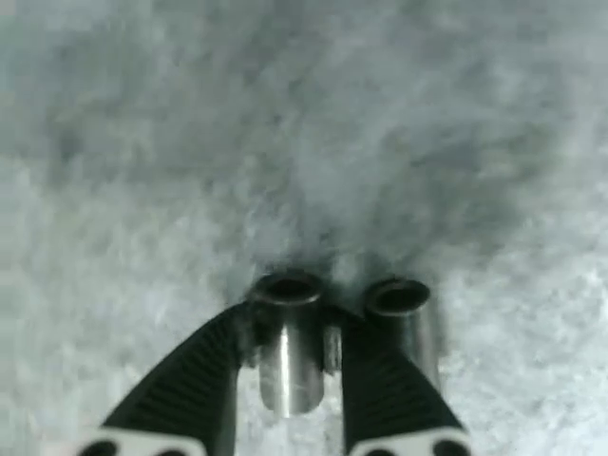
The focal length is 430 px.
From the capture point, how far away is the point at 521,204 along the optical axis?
120 mm

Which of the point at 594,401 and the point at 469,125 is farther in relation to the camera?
the point at 594,401

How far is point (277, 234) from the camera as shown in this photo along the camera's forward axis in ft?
0.442

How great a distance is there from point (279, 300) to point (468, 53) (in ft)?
0.260

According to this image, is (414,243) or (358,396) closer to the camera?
(358,396)

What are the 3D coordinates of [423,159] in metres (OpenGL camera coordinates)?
(0.030, 0.019, -0.118)

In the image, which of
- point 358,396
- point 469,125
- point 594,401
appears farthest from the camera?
point 594,401

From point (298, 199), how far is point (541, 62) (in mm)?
73

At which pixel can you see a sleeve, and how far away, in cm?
(287,365), 11.6 cm

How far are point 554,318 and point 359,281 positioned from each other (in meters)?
0.058

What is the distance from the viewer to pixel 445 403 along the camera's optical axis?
0.087 metres

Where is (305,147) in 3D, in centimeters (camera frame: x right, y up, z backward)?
(-0.3, 2.3, -12.3)

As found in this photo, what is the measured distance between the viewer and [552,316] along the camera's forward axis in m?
0.128

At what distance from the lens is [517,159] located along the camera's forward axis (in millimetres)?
116

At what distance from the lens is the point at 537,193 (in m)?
0.118

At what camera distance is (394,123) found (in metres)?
0.116

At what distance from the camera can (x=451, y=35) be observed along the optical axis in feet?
0.353

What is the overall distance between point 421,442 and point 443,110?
80 mm
